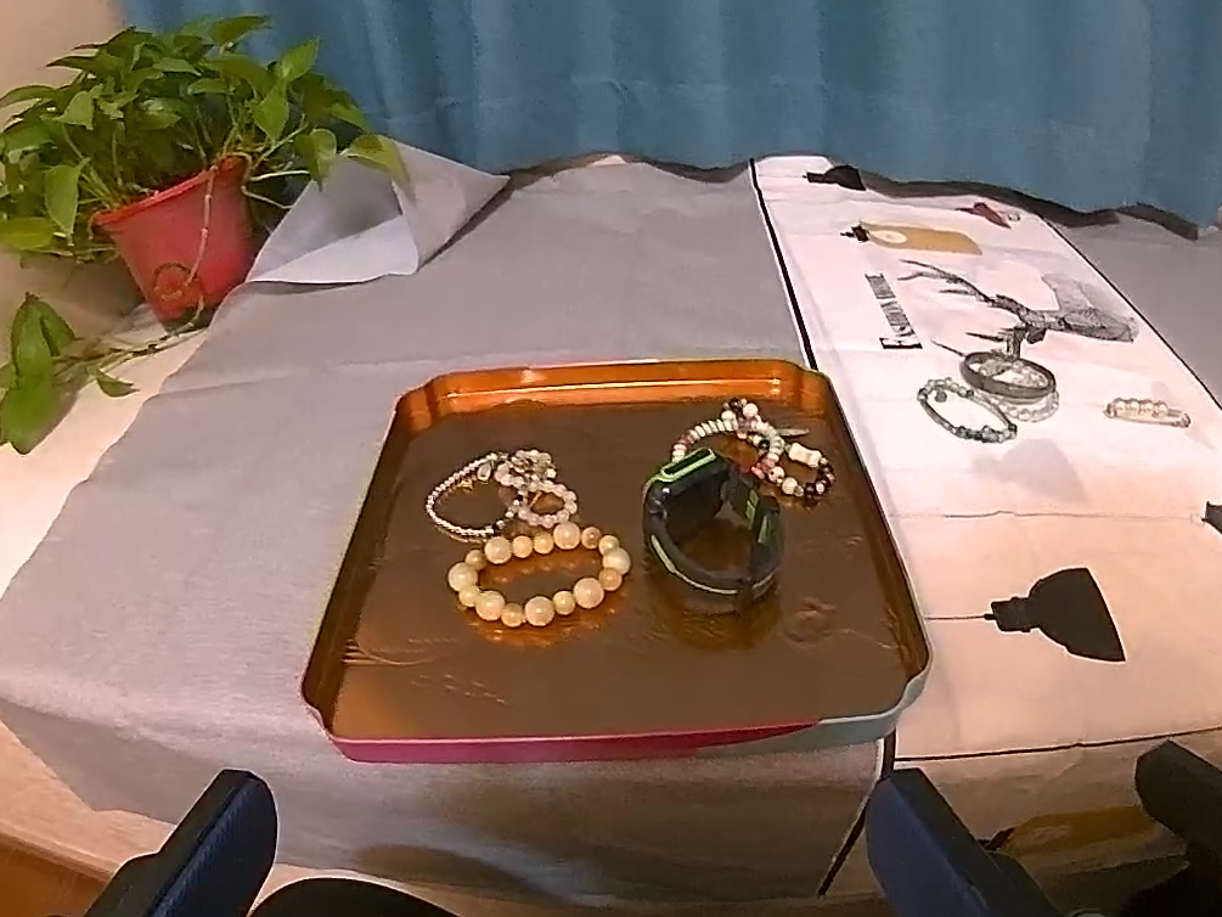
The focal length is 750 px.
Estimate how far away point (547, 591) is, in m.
0.338
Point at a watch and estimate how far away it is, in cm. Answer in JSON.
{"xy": [699, 485], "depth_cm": 32.7}
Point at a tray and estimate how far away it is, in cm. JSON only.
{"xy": [409, 678], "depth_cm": 31.4}
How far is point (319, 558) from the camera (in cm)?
37.2
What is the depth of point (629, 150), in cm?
74.4
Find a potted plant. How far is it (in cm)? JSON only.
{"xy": [173, 150], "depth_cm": 52.9}
